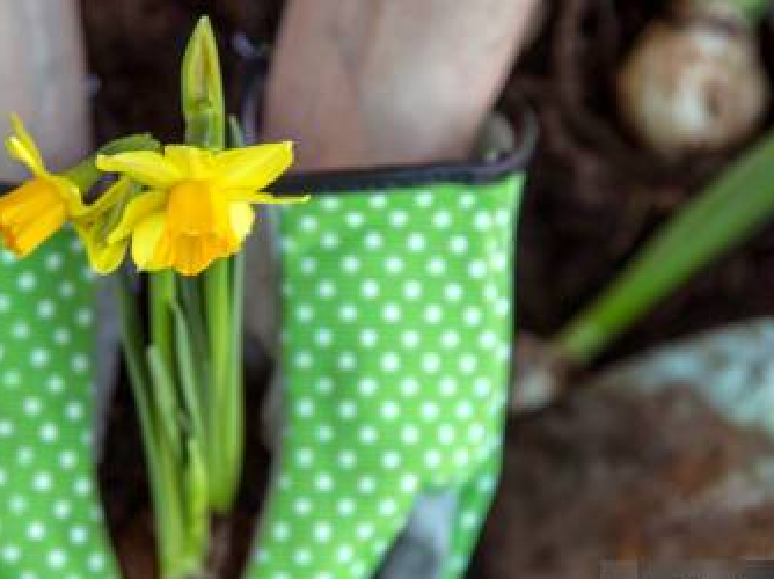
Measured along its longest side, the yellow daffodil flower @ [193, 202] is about 1.8 inches.
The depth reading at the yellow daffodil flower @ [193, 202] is 21.6 inches.
